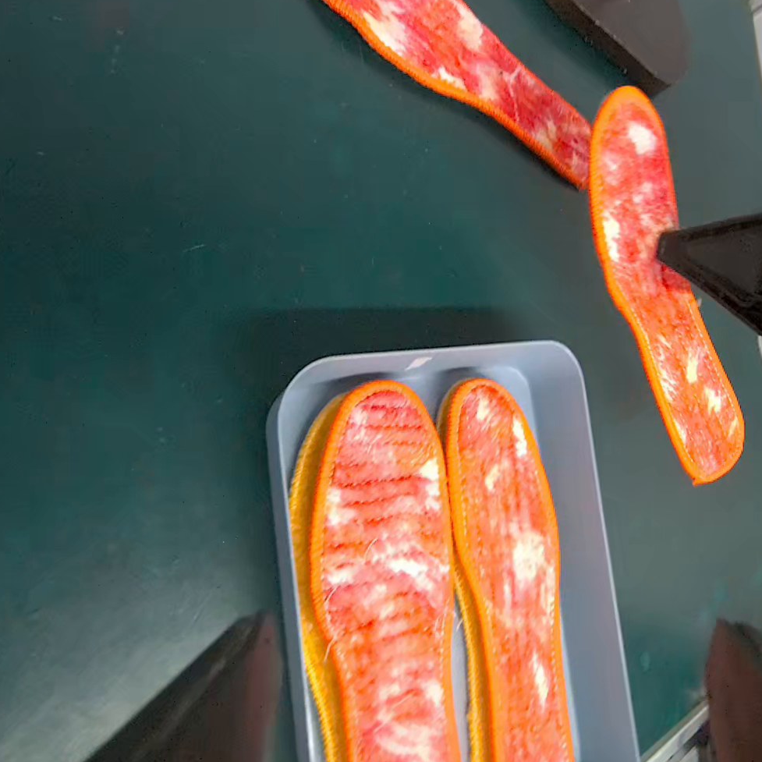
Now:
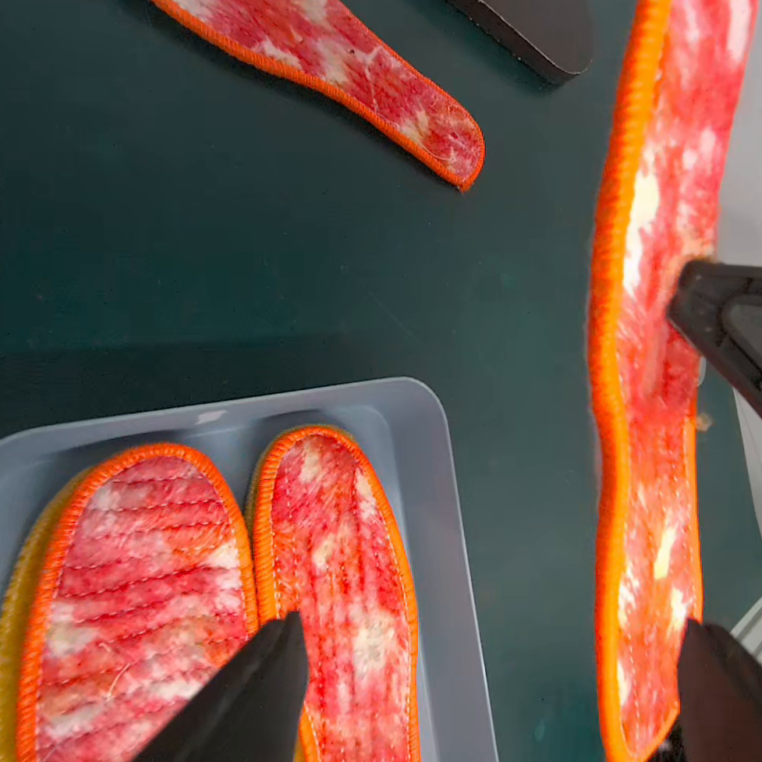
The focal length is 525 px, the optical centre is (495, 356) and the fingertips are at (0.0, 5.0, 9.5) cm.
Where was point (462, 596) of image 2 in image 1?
[597, 539]
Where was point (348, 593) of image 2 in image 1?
[509, 513]
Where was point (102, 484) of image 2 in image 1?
[355, 406]
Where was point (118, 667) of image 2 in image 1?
[366, 541]
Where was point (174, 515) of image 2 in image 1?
[399, 434]
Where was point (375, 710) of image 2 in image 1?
[529, 610]
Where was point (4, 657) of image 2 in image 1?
[297, 524]
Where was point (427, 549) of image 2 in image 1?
[563, 488]
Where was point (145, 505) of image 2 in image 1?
[382, 423]
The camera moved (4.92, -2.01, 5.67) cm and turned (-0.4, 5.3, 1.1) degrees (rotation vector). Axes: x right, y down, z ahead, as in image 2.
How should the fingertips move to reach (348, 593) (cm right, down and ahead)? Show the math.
In image 1: (509, 513)
Lens distortion: small
With the camera's turn undone = (509, 513) rotated by (0.4, -5.3, -1.1) degrees = (463, 509)
Disparity in x = 463 - 348 = 115 px
Pixels from centre = 463 - 495 = -32 px
Depth = (focal length * move right - pixels from centre * move ahead) / disparity = (525 * 4.92 - (-32) * 5.67) / 115 = (2583 - (-181.44)) / 115 = 2764.44 / 115 = 24.0 cm
Right of the camera ~ -6.7 cm
Down from the camera ~ 10.1 cm
Offset = (right, down, depth) - fingertips = (-6.7, 10.1, 24.0) - (0.0, 5.0, 9.5) = (-6.7, 5.1, 14.5) cm
Between the fingers? no
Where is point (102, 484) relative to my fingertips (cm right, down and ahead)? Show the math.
In image 1: (355, 406)
Lens distortion: small
With the camera's turn undone = (355, 406) rotated by (0.4, -5.3, -1.1) degrees = (303, 407)
Disparity in x = 303 - 102 = 201 px
Pixels from centre = 303 - 495 = -192 px
Depth = (focal length * move right - pixels from centre * move ahead) / disparity = (525 * 4.92 - (-192) * 5.67) / 201 = (2583 - (-1088.64)) / 201 = 3671.64 / 201 = 18.3 cm
Right of the camera ~ -13.7 cm
Down from the camera ~ 4.2 cm
Offset = (right, down, depth) - fingertips = (-13.7, 4.2, 18.3) - (0.0, 5.0, 9.5) = (-13.7, -0.8, 8.8) cm
Between the fingers? no
